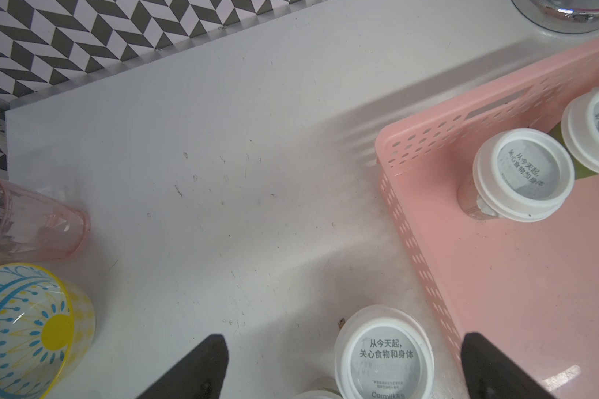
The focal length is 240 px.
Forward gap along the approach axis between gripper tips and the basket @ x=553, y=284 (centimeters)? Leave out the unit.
12.0
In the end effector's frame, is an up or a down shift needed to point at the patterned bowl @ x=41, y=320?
down
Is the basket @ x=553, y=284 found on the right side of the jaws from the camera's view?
yes
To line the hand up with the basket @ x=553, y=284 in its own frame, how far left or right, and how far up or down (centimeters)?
right 22.7, down 9.6
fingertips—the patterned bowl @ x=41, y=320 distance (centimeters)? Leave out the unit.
32.4
